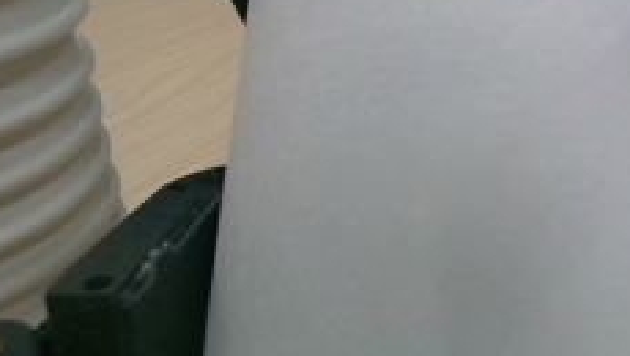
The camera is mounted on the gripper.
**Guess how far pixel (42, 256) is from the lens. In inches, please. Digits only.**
5.6

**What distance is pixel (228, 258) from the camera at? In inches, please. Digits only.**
2.9

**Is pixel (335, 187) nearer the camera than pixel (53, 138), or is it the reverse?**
pixel (335, 187)

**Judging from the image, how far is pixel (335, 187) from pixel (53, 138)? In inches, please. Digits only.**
3.7

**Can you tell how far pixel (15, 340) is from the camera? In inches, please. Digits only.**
2.8

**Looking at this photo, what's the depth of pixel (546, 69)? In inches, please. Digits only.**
2.1

